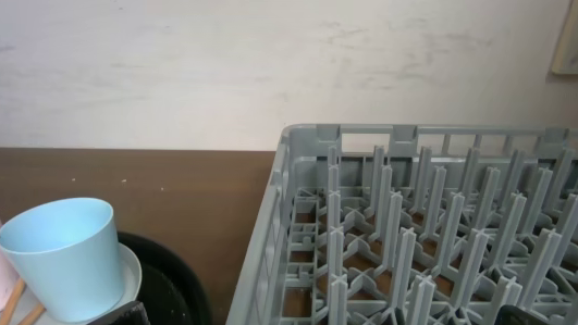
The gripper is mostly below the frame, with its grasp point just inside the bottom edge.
- tool tip to the blue cup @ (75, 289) along axis (centimetres): 14.0
- required lateral move for the blue cup: left
